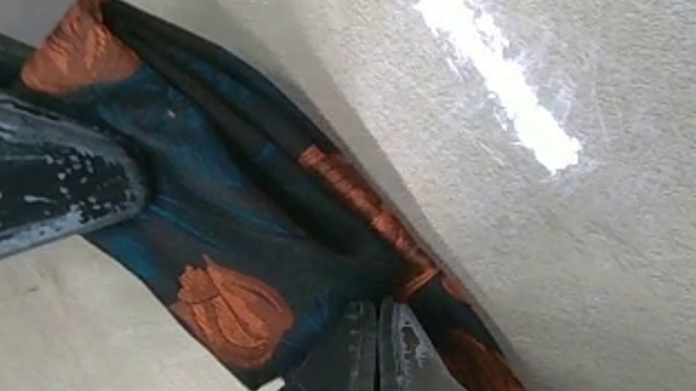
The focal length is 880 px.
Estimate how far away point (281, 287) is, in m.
0.142
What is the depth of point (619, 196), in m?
0.134
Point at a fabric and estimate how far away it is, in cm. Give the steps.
Location: (263, 232)
Edge pixels: (220, 361), (377, 194)
Apparent size = sqrt((377 - 220)^2 + (361 - 194)^2) = 229 px
Real size ≈ 3.8 cm
Distance = focal length * real size / apparent size = 880 * 3.8 / 229 = 14.6 cm
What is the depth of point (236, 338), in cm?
14.4
